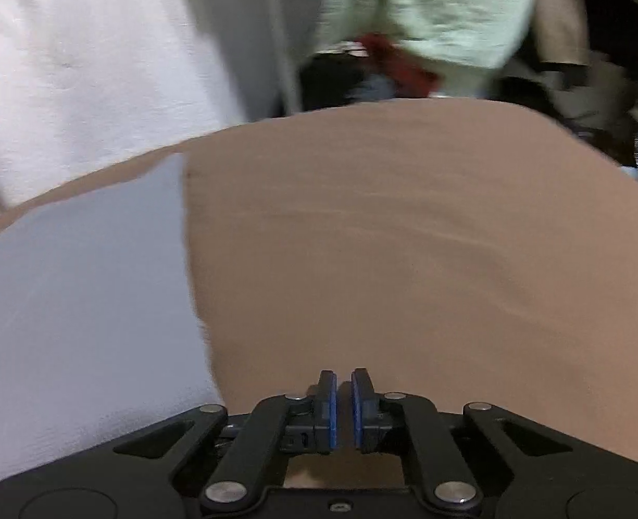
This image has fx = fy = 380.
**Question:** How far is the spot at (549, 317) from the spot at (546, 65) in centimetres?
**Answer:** approximately 91.5 cm

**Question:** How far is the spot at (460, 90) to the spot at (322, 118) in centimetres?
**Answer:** approximately 52.4 cm

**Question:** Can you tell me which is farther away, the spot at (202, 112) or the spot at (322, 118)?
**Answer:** the spot at (202, 112)

